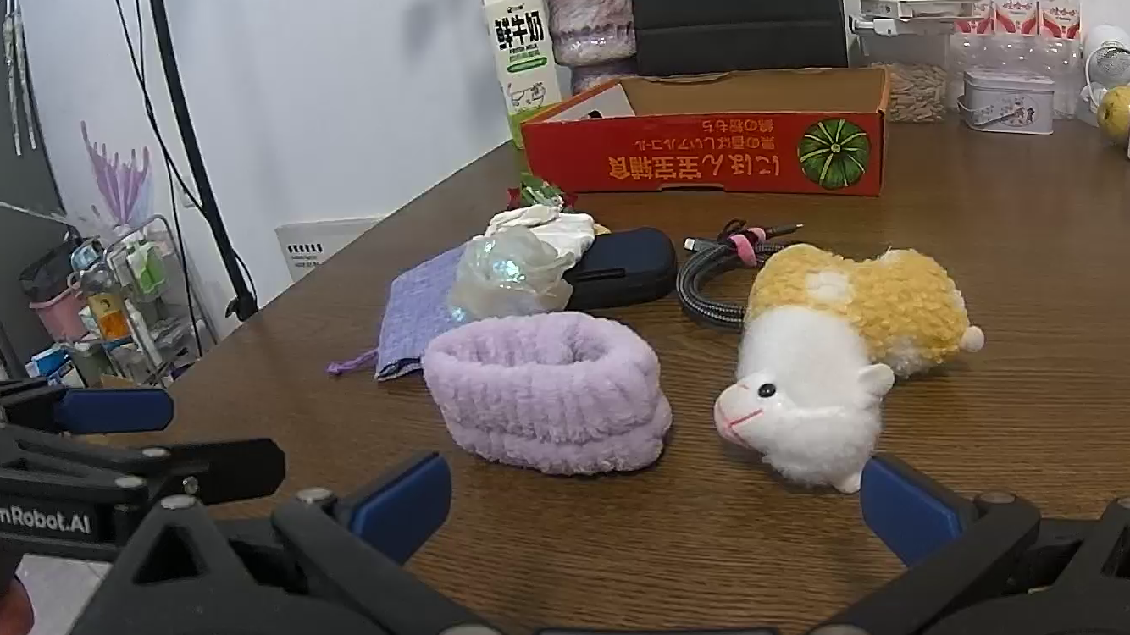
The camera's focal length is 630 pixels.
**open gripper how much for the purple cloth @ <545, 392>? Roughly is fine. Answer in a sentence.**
In reality, the purple cloth @ <545, 392> is 6 centimeters wide.

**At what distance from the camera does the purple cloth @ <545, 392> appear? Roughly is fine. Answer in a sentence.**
The distance between the lens and the purple cloth @ <545, 392> is 23 centimeters.

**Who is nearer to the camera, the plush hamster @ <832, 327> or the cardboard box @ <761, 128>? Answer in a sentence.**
The nearer to the camera, of the plush hamster @ <832, 327> and the cardboard box @ <761, 128>, is the plush hamster.

